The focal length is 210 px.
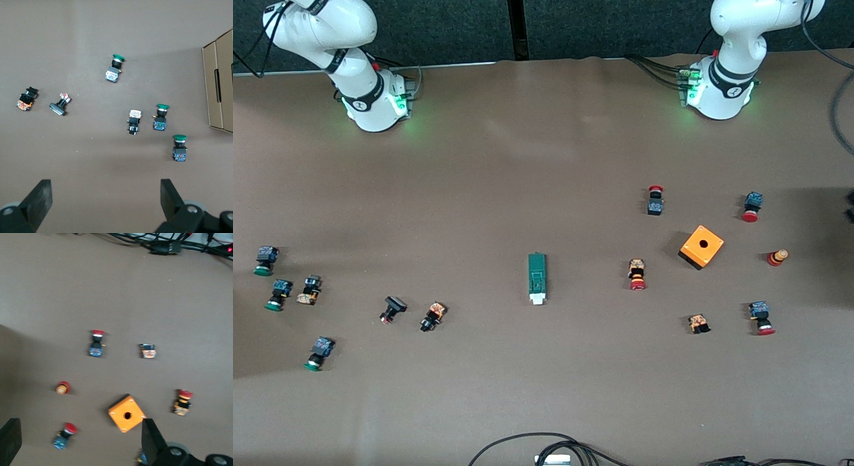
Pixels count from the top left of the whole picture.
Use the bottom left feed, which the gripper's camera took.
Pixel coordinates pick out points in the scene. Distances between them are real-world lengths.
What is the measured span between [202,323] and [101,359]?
331mm

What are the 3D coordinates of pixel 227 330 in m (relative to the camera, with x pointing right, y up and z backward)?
(0.345, 0.057, -0.672)

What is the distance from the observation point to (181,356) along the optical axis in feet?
2.17

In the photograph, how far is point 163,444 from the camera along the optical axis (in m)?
0.12

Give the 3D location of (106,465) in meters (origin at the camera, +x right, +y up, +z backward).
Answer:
(-0.033, -0.372, -0.645)

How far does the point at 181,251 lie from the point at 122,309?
25.0 centimetres

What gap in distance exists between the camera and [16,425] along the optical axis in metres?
0.14

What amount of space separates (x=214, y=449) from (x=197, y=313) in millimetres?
434

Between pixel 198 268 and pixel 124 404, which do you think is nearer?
pixel 124 404

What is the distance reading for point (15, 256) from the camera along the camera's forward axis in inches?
24.12

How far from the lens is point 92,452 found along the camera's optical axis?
64.1 centimetres

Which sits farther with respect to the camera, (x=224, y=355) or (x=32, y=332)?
(x=224, y=355)

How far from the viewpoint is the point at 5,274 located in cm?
61.1

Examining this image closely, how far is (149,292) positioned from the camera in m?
0.65

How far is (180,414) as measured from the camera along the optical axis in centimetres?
63.4

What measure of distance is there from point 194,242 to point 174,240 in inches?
2.57

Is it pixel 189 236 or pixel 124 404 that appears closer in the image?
pixel 124 404
